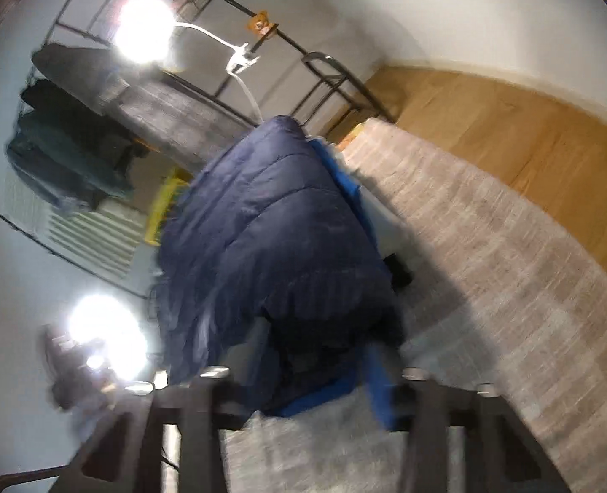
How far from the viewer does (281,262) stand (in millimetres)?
108

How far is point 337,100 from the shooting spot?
1.024m

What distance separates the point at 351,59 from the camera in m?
1.027

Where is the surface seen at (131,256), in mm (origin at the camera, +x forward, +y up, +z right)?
(1020, -41, -806)

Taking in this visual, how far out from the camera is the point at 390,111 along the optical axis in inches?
34.04

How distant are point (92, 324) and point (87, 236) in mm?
415

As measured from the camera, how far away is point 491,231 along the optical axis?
0.511ft

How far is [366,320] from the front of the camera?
0.100 meters

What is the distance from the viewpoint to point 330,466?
154 mm

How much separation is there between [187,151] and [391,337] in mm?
744

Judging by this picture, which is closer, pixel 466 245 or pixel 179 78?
pixel 466 245

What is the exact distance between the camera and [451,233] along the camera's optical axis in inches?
7.30

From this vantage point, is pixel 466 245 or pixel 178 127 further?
pixel 178 127

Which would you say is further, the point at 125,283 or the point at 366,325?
the point at 125,283

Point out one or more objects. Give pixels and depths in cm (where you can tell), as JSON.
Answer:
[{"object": "jacket", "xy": [275, 233]}, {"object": "bed", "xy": [498, 266], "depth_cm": 14.1}]

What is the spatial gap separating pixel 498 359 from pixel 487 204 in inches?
4.72

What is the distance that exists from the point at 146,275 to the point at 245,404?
129.8cm

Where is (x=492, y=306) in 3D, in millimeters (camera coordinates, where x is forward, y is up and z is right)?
(134, -38, 123)
